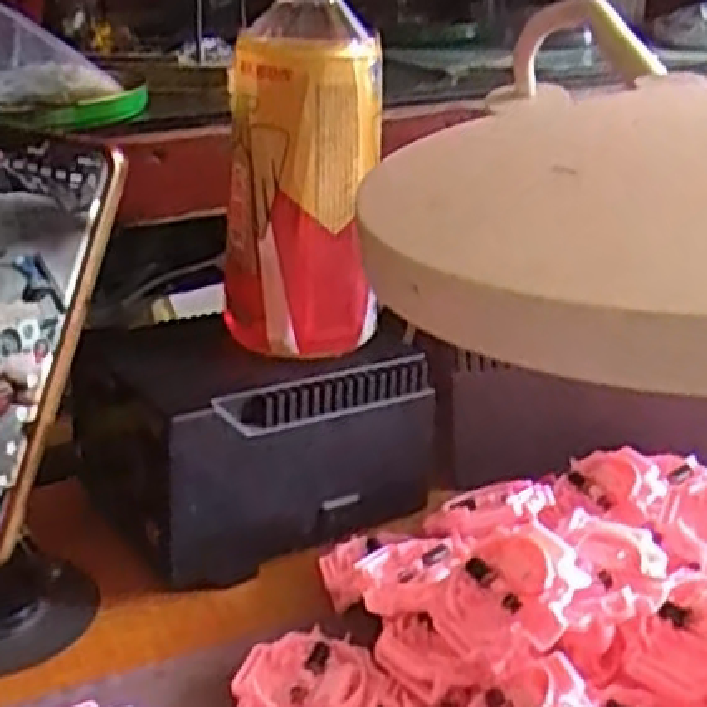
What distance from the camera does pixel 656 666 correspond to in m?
0.350

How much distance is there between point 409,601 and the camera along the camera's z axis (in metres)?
0.390

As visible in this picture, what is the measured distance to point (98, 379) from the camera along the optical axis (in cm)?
49.0

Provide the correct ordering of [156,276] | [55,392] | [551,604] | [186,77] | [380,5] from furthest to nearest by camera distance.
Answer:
[380,5], [156,276], [186,77], [55,392], [551,604]

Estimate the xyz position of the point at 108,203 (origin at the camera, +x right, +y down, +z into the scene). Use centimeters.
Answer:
(-9.2, -5.7, 38.0)

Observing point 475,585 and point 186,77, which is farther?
point 186,77

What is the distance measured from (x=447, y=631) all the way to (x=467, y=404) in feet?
0.518

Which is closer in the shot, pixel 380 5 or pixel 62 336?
pixel 62 336

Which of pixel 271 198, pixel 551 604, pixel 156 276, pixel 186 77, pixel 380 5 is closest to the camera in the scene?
pixel 551 604

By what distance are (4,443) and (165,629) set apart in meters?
0.108

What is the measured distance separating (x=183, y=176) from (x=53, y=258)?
0.160m

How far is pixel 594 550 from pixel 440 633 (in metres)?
0.064

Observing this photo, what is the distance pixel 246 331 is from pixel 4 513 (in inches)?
6.10

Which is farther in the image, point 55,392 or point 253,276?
point 253,276

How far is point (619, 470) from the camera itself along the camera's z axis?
0.470 m

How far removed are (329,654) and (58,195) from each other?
204 mm

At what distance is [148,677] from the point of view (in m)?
0.396

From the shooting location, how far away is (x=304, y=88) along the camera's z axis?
0.442 metres

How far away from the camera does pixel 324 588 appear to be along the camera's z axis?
448 millimetres

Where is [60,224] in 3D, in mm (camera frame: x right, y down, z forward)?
(-112, -49, 384)

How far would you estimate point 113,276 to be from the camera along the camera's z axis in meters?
0.706

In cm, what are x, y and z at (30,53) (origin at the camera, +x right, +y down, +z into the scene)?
(-17.8, -16.5, 55.0)

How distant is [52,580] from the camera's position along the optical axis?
0.452 meters
